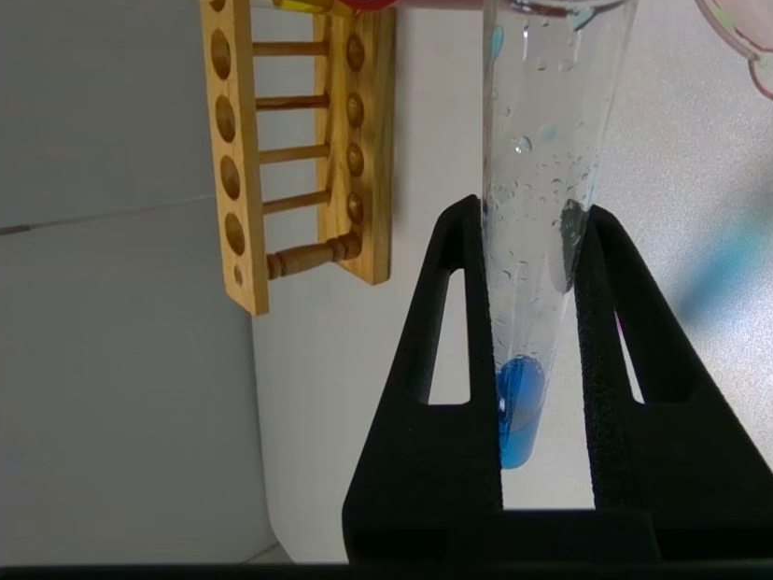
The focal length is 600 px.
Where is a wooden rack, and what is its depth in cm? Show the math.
Pixel: (348, 49)
Edge pixels: (210, 112), (393, 97)
Span in the image = sqrt((393 - 210)^2 + (112 - 97)^2) = 184 px
Actual span ≈ 9.2 cm
Depth = focal length * actual span / span in the image = 600 * 9.2 / 184 = 30.0 cm
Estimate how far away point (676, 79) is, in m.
0.210
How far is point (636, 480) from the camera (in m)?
0.071
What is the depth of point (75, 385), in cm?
48.5
